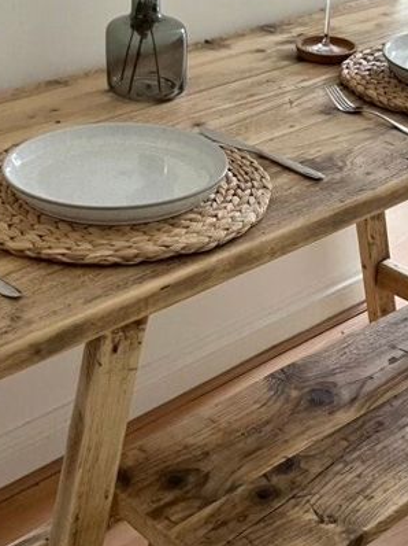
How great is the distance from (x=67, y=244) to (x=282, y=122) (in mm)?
473

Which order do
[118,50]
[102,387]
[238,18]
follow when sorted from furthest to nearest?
1. [238,18]
2. [118,50]
3. [102,387]

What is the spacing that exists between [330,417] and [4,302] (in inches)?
22.6

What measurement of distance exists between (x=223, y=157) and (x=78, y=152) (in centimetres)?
18

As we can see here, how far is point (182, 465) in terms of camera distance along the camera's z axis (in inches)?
55.1

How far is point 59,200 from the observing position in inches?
47.5

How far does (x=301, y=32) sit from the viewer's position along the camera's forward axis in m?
1.94

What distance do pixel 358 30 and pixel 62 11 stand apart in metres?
0.53

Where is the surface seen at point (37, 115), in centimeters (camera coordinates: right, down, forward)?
(-23, -22, 154)

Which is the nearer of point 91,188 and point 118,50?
point 91,188

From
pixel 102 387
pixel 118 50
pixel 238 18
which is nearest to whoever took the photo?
pixel 102 387

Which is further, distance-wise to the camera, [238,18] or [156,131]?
[238,18]

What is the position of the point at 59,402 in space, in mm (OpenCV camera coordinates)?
(-258, 232, 1956)

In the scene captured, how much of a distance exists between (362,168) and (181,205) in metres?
0.29

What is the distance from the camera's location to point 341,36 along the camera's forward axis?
1.88m

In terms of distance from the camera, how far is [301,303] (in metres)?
2.36

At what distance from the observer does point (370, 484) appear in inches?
54.0

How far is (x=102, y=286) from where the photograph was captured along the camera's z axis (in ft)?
3.72

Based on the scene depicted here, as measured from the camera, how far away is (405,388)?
157 centimetres

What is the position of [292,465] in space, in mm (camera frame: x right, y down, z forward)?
(114, 249, 1405)

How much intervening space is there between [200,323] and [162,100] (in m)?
0.67

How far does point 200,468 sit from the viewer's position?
1392 millimetres
